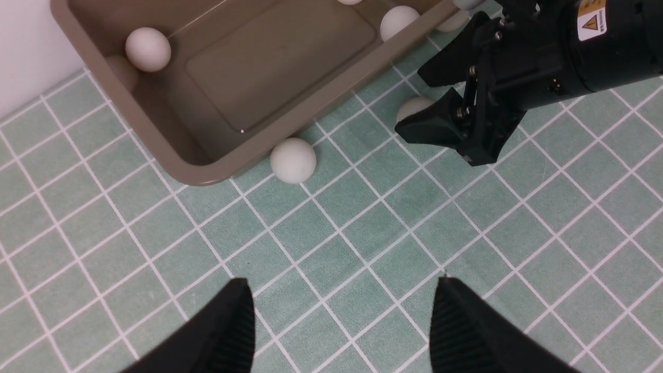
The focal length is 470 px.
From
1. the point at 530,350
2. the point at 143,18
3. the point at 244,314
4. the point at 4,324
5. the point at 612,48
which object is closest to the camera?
the point at 530,350

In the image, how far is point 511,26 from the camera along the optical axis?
0.979 feet

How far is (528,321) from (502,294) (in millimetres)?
28

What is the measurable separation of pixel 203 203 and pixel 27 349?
181 mm

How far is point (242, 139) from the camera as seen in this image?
1.446 feet

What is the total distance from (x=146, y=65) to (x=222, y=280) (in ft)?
0.69

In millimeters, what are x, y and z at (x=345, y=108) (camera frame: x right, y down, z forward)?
(13, -74, 453)

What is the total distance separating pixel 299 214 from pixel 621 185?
0.946 ft

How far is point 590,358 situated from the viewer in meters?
0.38

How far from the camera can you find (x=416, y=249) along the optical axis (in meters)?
0.41

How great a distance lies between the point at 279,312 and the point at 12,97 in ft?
1.04

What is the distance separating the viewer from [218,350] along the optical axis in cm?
8.7

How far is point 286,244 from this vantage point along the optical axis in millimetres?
410

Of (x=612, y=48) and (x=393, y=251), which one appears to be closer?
(x=612, y=48)

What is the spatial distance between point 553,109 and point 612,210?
0.11 meters

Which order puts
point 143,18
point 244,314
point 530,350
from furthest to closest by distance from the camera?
point 143,18
point 244,314
point 530,350

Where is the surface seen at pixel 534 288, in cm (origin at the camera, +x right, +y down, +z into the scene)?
(16.9, 8.5, 39.6)

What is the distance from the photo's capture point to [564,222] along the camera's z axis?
41.4 cm

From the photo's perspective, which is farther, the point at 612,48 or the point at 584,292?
the point at 584,292

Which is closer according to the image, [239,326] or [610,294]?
[239,326]

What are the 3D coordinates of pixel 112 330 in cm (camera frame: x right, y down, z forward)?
(-17.9, 11.7, 38.7)

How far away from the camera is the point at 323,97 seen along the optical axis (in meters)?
0.35

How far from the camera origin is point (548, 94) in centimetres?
30.1
